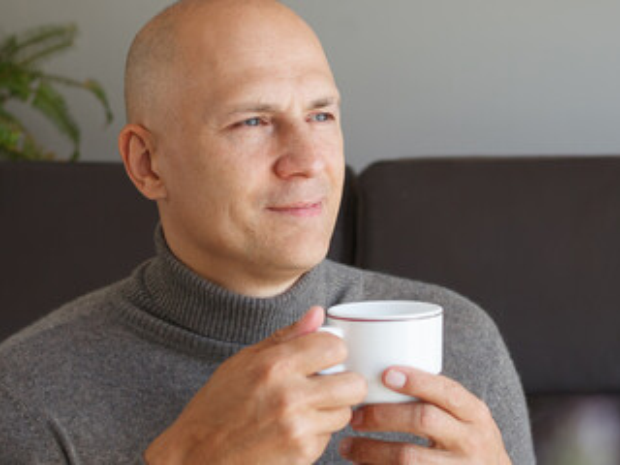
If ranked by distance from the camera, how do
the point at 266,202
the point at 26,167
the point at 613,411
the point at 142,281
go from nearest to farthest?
the point at 266,202
the point at 142,281
the point at 613,411
the point at 26,167

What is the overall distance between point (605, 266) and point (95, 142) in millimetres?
1196

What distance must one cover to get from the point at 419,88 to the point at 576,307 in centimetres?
70

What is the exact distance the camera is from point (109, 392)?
3.53 ft

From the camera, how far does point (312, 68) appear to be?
995 millimetres

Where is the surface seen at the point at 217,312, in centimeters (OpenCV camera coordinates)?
(-8, 7, 107)

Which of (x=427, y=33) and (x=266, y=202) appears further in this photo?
(x=427, y=33)

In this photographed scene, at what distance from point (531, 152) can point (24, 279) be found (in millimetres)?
955

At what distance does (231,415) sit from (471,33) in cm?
159

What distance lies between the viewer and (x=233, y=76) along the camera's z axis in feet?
3.24

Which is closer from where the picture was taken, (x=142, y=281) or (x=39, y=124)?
(x=142, y=281)

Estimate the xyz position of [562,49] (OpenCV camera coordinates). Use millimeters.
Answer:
(478, -348, 2218)

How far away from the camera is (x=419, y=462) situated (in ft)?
2.64

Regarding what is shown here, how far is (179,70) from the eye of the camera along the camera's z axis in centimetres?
102

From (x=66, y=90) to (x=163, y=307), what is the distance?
4.93 ft

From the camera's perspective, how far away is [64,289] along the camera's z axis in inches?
76.2

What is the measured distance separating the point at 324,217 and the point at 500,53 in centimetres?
137

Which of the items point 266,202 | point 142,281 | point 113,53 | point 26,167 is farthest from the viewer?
point 113,53

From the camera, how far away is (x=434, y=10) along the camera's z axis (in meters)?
2.29

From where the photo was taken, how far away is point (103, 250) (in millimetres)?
1961

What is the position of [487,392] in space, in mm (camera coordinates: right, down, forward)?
(171, 155, 1137)

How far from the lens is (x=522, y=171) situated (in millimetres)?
1840

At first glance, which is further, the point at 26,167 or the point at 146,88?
the point at 26,167
